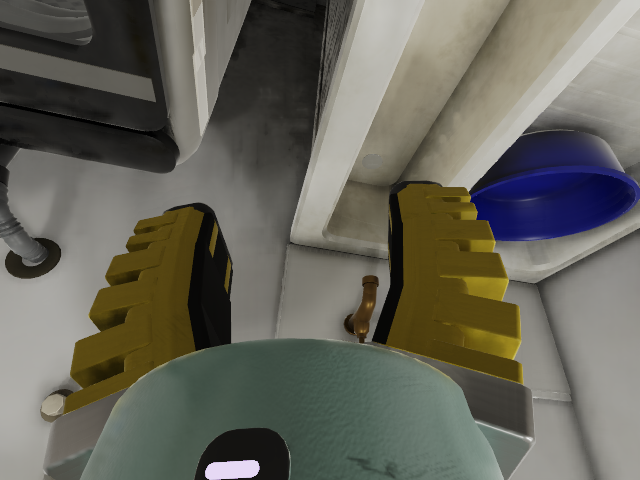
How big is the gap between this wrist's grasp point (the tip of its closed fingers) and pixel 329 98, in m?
0.25

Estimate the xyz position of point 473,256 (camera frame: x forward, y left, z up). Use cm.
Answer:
(7.9, -3.7, -0.4)

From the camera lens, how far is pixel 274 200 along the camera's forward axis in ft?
1.92

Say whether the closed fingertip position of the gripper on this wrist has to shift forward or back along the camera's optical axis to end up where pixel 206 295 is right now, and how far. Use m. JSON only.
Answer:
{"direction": "back", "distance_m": 0.030}

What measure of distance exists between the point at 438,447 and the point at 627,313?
0.59 metres

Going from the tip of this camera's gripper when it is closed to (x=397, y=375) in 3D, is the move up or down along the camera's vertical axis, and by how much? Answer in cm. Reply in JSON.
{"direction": "down", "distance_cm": 1.7}

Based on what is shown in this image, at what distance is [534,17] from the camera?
1.000 ft

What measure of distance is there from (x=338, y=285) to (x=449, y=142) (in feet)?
0.84

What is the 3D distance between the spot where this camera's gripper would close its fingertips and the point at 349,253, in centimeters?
44.4

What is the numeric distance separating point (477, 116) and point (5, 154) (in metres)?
0.57

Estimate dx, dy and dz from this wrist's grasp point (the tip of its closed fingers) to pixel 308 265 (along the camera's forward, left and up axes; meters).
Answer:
(0.408, 0.013, -0.039)

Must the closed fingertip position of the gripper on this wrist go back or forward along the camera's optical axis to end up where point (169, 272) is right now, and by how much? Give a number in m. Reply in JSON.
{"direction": "back", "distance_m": 0.031}

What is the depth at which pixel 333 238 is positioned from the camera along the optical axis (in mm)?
527

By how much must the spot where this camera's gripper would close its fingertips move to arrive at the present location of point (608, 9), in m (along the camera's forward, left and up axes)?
(0.124, -0.216, 0.170)

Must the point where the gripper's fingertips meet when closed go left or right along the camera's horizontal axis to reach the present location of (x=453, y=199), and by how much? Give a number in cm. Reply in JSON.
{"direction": "right", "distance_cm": 4.6}

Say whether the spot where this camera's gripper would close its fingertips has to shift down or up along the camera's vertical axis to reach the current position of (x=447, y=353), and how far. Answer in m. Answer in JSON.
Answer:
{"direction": "down", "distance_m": 0.019}

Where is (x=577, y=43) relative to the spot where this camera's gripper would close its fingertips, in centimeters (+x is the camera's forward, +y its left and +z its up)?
(14.5, -21.0, 15.7)

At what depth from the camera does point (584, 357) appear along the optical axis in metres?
0.50

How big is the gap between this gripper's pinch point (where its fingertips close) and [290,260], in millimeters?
409

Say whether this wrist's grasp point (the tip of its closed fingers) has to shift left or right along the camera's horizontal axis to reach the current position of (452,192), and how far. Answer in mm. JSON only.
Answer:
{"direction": "right", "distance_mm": 47}
